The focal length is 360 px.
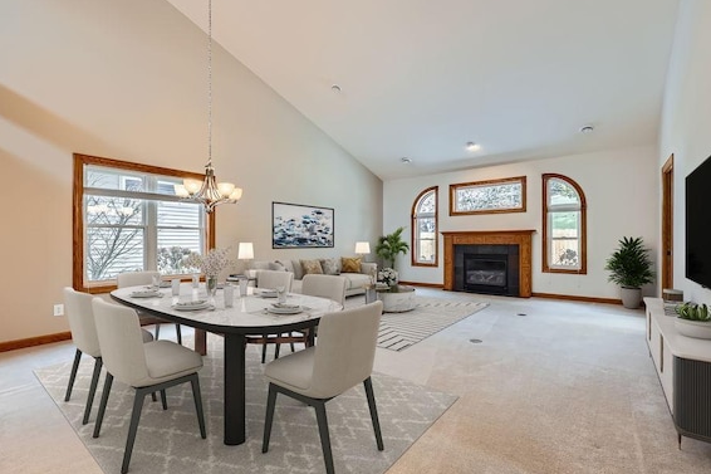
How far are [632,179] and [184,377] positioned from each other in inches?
286

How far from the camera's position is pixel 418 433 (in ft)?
7.04

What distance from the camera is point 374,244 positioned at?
9.12 metres

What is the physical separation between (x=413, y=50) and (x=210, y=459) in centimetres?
501

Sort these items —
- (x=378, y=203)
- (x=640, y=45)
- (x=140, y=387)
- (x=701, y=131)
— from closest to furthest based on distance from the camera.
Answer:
(x=140, y=387), (x=701, y=131), (x=640, y=45), (x=378, y=203)

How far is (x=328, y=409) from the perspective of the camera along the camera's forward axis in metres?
2.45

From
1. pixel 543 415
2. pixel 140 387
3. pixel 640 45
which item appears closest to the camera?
pixel 140 387

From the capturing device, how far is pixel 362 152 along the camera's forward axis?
321 inches

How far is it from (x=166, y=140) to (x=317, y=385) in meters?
4.73

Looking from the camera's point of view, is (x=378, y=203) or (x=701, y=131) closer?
(x=701, y=131)

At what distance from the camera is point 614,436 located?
2068 millimetres

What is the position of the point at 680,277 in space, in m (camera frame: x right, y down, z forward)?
(3.54, 0.44, 3.76)

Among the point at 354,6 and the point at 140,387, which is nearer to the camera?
the point at 140,387

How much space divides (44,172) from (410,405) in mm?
4617

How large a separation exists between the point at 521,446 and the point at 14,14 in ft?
19.8

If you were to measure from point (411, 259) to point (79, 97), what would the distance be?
6.92 metres

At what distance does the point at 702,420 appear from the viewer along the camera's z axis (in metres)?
1.79

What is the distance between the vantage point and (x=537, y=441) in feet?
6.66

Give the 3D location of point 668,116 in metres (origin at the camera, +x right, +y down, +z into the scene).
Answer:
(3.95, -1.51, 4.38)

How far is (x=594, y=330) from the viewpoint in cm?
445

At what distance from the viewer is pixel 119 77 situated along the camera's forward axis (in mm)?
4726

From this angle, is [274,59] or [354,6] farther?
[274,59]

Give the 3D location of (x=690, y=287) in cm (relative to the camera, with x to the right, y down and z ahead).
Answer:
(321, 48, 330)
